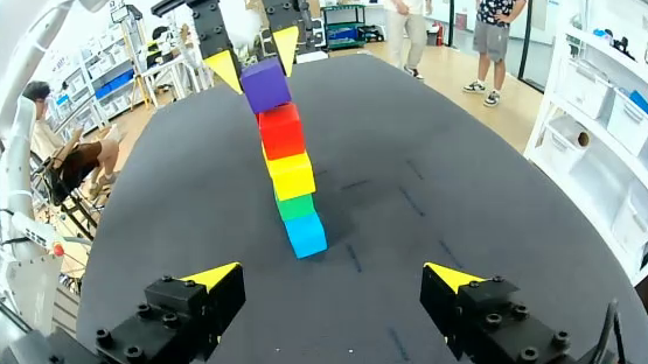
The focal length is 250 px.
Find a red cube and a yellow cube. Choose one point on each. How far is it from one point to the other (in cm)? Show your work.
Red cube: at (280, 127), depth ~ 17.0 cm
Yellow cube: at (291, 172), depth ~ 17.8 cm
Difference across the image ~ 3.2 cm
Depth difference = 17.8 - 17.0 = 0.8 cm
Total distance = sqrt(difference across the image**2 + depth difference**2) = sqrt(3.2**2 + 0.8**2) = 3.3 cm
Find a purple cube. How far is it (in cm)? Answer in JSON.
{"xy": [262, 81], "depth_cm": 15.5}
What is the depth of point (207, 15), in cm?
13.3
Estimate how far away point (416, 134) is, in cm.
34.6
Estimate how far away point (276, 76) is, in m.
0.16
